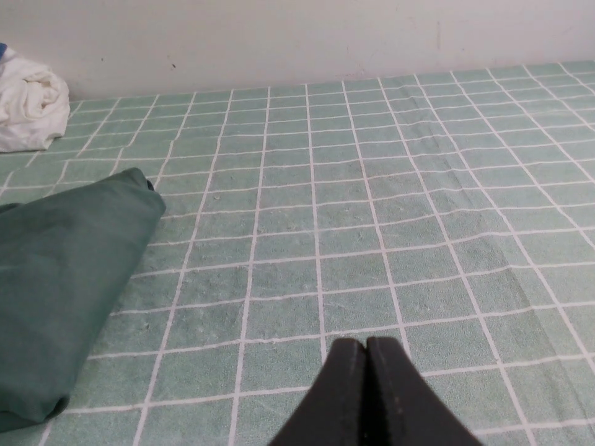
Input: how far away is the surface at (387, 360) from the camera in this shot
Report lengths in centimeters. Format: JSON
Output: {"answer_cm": 10.1}
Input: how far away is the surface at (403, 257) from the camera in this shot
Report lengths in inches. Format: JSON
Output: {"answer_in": 15.7}
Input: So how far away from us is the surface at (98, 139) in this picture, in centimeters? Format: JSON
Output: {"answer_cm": 64.1}
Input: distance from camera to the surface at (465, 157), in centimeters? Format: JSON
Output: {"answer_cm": 52.5}
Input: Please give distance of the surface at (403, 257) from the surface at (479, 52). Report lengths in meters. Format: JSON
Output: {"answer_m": 0.447}
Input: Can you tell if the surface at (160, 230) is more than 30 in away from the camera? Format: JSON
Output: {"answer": false}
